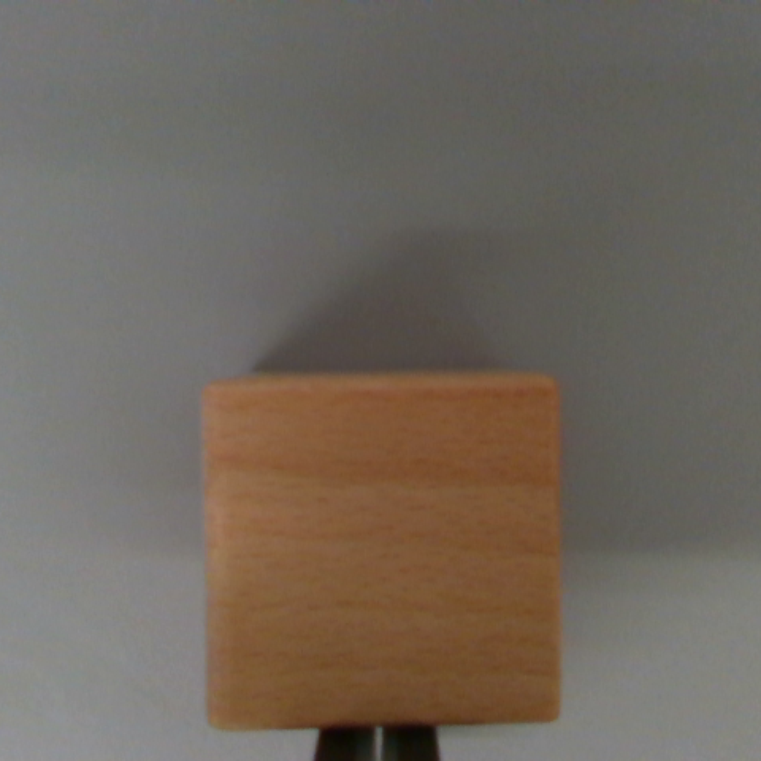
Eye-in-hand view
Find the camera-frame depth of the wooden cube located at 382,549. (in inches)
approximately 4.7 inches

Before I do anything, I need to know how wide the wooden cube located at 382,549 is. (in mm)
approximately 43 millimeters

